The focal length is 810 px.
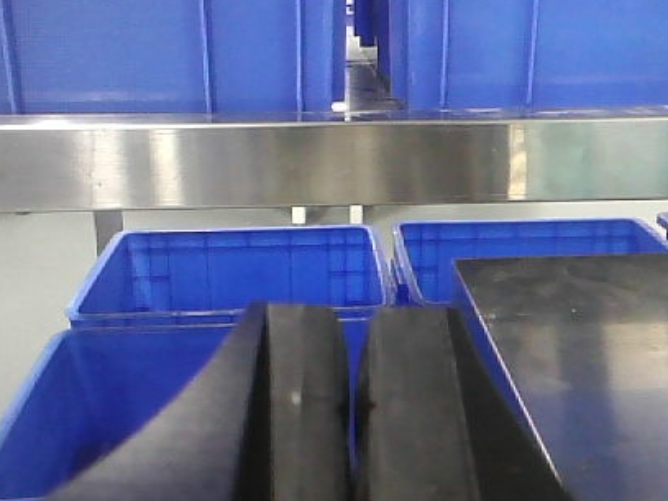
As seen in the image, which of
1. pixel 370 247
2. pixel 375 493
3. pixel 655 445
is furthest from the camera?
pixel 370 247

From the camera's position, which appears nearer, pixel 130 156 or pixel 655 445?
pixel 655 445

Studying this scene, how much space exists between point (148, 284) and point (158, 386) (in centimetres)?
33.3

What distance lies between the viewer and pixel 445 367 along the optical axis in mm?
102

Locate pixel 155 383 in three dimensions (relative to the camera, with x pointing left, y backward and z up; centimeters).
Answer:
(22.9, -105.9, -16.9)

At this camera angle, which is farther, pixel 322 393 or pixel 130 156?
pixel 130 156

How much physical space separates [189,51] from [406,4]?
0.164 m

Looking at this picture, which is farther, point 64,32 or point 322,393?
point 64,32

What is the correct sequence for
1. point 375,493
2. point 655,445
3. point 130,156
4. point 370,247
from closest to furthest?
point 375,493 → point 655,445 → point 130,156 → point 370,247

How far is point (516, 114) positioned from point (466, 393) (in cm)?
50.9

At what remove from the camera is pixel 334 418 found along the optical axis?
100 millimetres

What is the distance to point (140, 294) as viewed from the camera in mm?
1362

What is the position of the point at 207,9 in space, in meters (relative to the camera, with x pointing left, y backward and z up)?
(0.089, -0.559, 0.170)

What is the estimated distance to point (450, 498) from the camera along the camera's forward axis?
0.267ft

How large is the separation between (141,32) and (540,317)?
0.332 meters

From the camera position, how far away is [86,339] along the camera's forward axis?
1023mm

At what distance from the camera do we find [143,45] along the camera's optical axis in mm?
566

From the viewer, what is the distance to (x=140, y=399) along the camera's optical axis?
3.485 ft

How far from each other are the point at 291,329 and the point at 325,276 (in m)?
1.292

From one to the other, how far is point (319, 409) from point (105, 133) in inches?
18.64

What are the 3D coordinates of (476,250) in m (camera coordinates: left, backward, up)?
(-0.237, -1.355, 0.001)

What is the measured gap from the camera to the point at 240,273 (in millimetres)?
1379

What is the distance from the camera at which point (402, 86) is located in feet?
2.047
